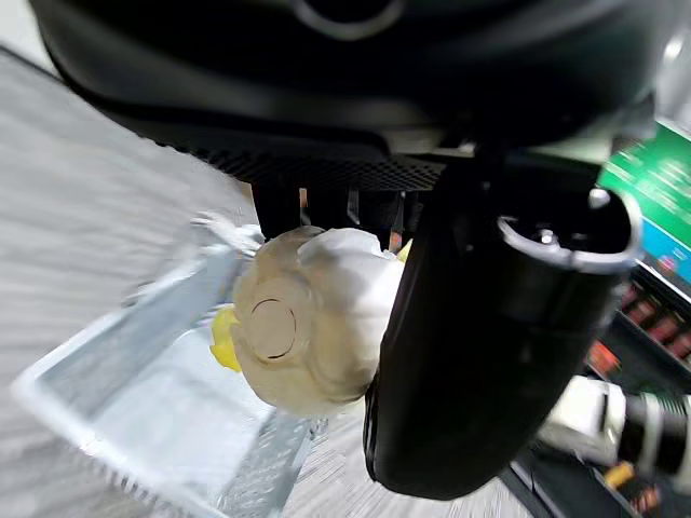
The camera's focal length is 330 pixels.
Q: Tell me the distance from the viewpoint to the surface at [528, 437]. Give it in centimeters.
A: 6.8 cm
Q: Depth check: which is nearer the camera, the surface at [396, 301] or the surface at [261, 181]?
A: The surface at [396, 301]
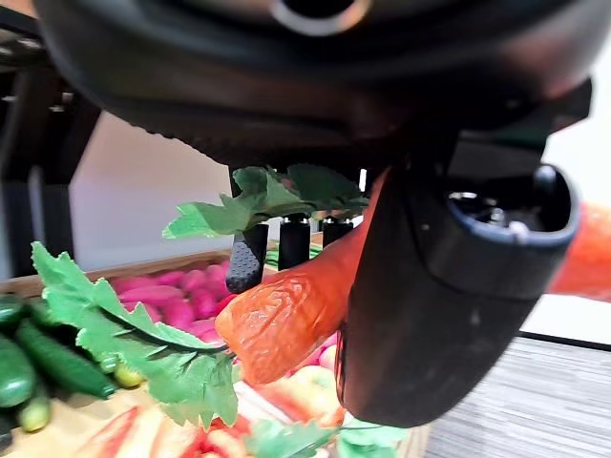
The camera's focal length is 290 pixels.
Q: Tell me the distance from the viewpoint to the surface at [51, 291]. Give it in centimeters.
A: 10.2 cm
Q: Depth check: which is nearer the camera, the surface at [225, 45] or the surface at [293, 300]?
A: The surface at [225, 45]
